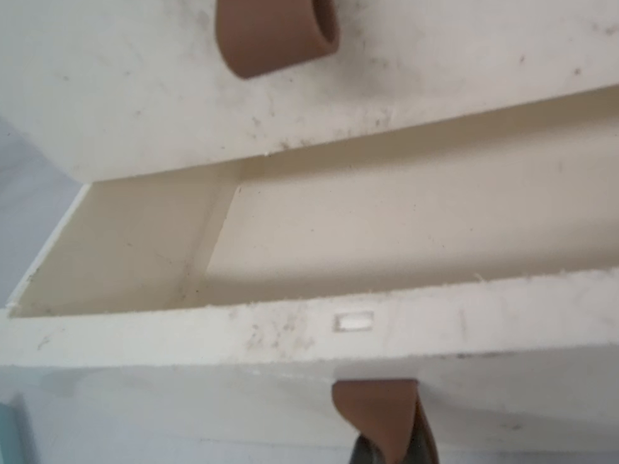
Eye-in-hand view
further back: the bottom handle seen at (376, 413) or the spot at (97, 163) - The spot at (97, 163)
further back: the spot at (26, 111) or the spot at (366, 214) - The spot at (366, 214)
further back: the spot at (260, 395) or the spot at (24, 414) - The spot at (24, 414)
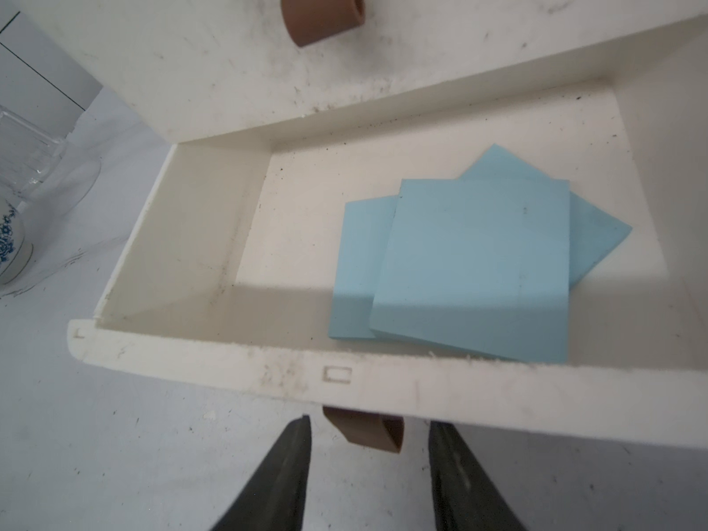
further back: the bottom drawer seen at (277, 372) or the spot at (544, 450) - The spot at (544, 450)
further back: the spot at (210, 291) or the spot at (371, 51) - The spot at (210, 291)
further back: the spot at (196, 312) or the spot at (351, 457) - The spot at (196, 312)
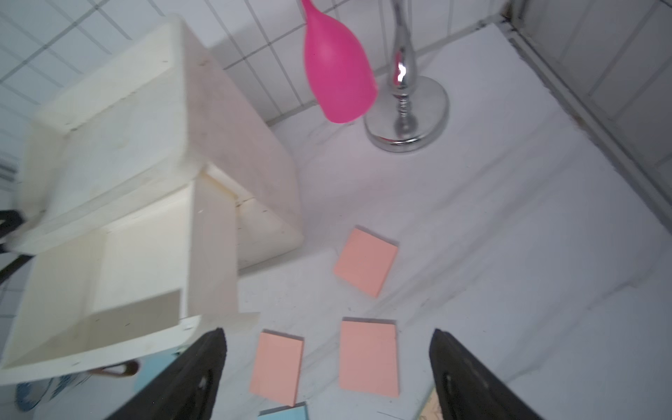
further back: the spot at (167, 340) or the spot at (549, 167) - The spot at (549, 167)
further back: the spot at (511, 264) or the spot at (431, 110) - The spot at (431, 110)
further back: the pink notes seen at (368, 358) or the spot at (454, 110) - The spot at (454, 110)
